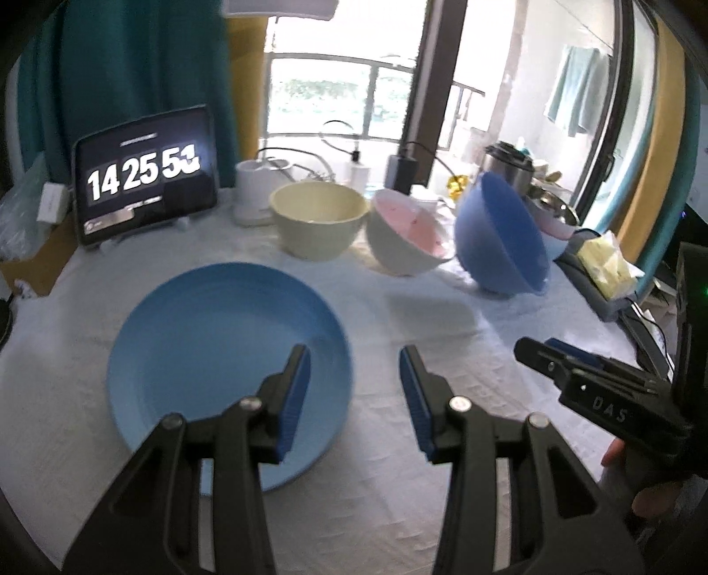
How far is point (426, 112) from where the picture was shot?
478 millimetres

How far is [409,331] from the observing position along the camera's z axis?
265mm

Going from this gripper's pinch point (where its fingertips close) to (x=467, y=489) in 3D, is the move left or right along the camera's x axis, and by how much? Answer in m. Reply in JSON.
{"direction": "right", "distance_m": 0.027}

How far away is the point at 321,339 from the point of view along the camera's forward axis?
0.21 meters

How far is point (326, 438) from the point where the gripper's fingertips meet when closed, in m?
0.06

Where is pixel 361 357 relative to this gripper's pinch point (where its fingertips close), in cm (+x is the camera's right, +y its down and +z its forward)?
(0.9, 2.9, 10.6)

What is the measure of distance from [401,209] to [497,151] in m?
0.17

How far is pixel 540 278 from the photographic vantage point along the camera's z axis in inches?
11.75

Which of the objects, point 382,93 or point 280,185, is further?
point 382,93

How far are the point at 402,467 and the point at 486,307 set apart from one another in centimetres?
21.7

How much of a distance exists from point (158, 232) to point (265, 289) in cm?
23.9

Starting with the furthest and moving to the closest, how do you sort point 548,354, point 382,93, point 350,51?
point 382,93
point 350,51
point 548,354

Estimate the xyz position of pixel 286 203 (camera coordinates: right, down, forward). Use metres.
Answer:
(-0.085, -0.106, 0.333)

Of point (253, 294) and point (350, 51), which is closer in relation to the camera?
point (253, 294)

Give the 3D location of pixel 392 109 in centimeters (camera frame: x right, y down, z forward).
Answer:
(30.4, -133.6, 173.2)

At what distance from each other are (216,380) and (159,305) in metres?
0.09

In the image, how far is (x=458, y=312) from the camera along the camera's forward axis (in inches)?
11.54

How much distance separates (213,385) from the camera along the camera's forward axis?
189 millimetres

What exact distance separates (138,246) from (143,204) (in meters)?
0.06

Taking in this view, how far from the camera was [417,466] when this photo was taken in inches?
6.56

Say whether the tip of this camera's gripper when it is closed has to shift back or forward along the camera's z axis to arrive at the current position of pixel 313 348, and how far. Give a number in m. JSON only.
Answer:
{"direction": "forward", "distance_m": 0.080}

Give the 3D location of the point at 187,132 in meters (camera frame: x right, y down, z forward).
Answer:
(-0.249, -0.231, 0.307)

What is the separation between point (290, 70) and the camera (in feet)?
4.44

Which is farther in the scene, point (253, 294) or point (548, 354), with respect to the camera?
point (253, 294)

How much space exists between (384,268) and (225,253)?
200mm

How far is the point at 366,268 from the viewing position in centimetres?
33.0

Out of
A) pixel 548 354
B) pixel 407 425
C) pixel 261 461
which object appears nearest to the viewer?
pixel 261 461
